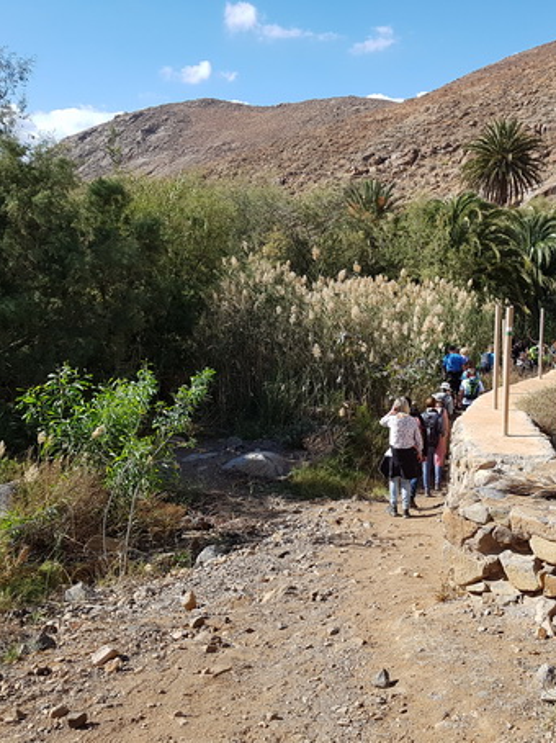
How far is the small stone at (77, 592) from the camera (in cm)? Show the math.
Edge pixels: (64, 599), (93, 589)
True size ~ 22.5 cm
Apparent size = sqrt((93 - 64)**2 + (599 - 589)**2) = 31 px
Focal length ~ 790 px
Depth = focal length * true size / apparent size = 790 * 22.5 / 31 = 573.4 cm
